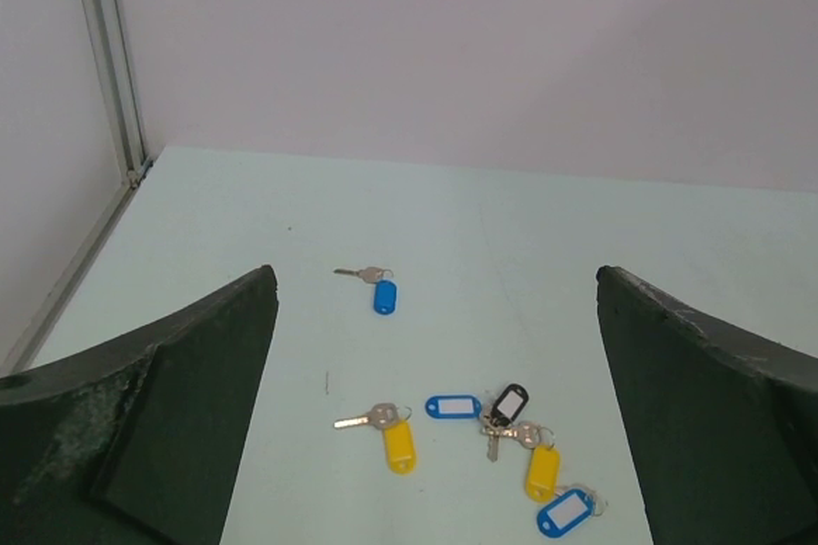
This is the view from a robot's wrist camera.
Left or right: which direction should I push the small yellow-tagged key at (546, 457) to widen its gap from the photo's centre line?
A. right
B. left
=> A
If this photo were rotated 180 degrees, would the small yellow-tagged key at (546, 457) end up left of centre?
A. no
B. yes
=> B
